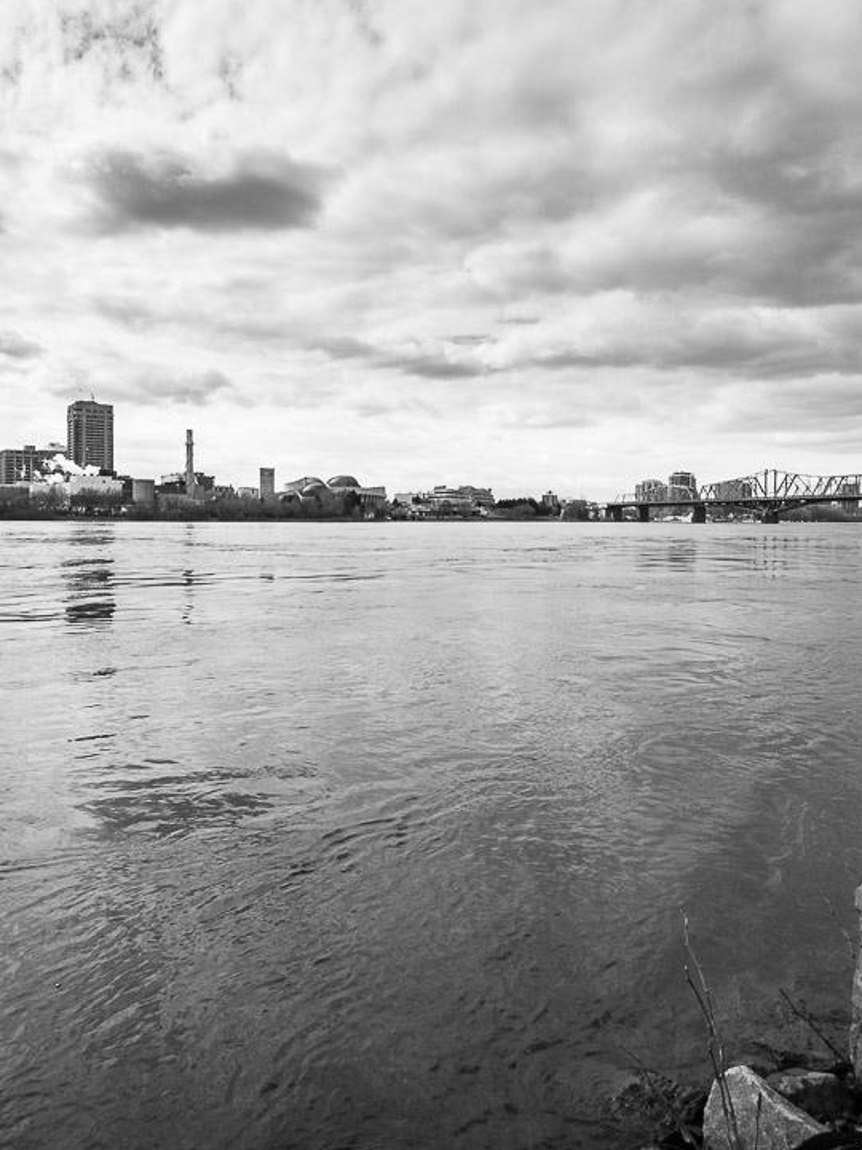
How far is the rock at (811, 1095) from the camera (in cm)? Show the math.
Edges: (779, 1070), (854, 1116)
Real span ≈ 37.7 cm
Apparent span = √((854 - 779)² + (1116 - 1070)²) = 88 px
Focal length ≈ 850 px
Depth = focal length · real span / apparent span = 850 · 37.7 / 88 = 364.1 cm
